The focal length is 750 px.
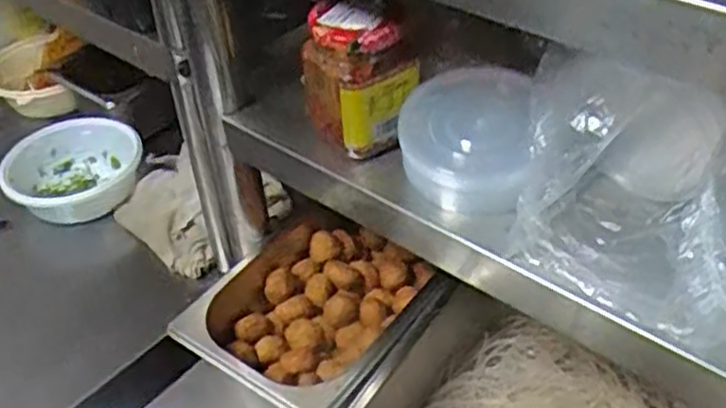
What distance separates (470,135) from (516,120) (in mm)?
36

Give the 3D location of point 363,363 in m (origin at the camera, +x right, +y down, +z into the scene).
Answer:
(0.001, 0.127, 0.604)

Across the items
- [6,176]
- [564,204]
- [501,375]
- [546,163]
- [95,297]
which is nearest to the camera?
[546,163]

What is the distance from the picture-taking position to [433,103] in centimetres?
53.6

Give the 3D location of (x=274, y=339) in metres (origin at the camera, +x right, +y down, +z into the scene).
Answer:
(-0.082, 0.124, 0.694)

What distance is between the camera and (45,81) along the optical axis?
35.99 inches

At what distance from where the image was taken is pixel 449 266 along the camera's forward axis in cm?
65.7

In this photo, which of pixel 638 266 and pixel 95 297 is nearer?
pixel 638 266

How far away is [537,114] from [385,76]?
0.12 meters

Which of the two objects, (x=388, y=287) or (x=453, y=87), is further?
(x=388, y=287)

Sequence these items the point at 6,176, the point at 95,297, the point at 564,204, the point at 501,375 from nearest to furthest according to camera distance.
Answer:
the point at 564,204, the point at 501,375, the point at 95,297, the point at 6,176

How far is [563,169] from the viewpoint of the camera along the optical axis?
16.98 inches

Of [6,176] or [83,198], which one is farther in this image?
[6,176]

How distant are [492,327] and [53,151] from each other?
589mm

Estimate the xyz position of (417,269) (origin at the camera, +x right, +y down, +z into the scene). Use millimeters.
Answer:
(55, 65, 752)

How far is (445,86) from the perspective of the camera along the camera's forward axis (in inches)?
21.32

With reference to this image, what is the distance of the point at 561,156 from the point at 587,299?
9.0 centimetres

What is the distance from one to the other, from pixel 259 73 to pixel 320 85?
0.394 ft

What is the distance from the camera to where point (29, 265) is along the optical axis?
0.85m

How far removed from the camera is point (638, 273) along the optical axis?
47.3cm

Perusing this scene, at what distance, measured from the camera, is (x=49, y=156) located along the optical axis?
961 mm

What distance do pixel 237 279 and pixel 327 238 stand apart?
111 mm

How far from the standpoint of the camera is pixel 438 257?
654 mm
